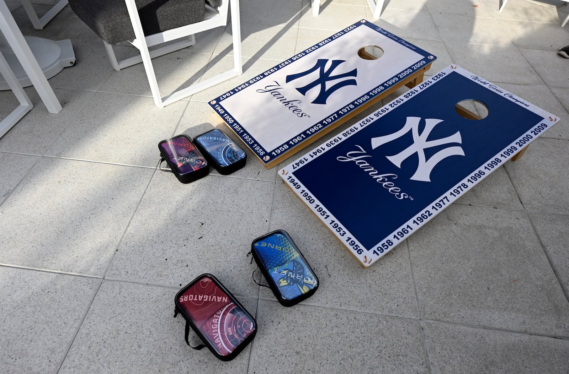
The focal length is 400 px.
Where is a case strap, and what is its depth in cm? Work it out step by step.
Location: (187, 333)
Endpoints: (174, 308), (198, 350)
Span in pixels = sqrt((198 - 174)^2 + (350 - 308)^2) = 48 px
Actual span: about 16.4 cm
Distance from the camera = focal length * actual span / span in pixels = 400 * 16.4 / 48 = 136.7 cm
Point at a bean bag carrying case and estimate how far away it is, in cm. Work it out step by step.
Location: (215, 317)
Endpoints: (186, 285), (242, 349)
Span in pixels = sqrt((242 - 186)^2 + (349 - 285)^2) = 85 px
Actual span: about 29.1 cm
Distance from the camera = focal length * actual span / span in pixels = 400 * 29.1 / 85 = 136.9 cm
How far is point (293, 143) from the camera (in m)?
1.903
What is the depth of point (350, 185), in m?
1.716
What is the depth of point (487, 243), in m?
1.666
